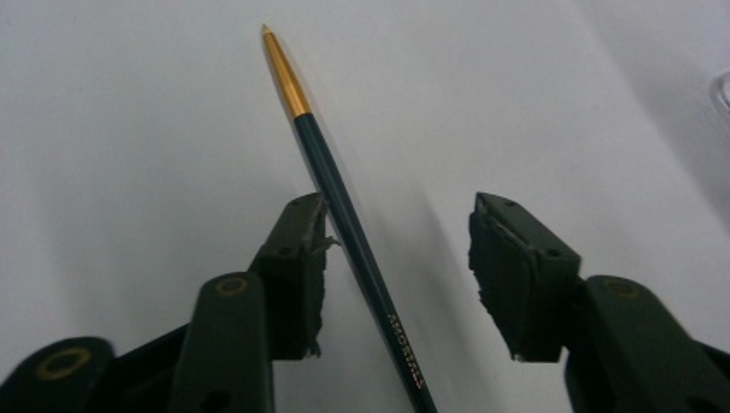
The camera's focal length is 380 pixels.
In this picture, how far from the camera is the pen near (345, 214)? Use inches. Number only.
5.0
What's the distance from my viewpoint to the point at (142, 23)? Use inches. Number only.
5.5
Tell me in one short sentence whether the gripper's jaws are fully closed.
No, the jaws are open with a gap between them.
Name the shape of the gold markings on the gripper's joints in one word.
Round
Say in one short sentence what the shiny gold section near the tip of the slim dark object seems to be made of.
It seems to be made of metal.
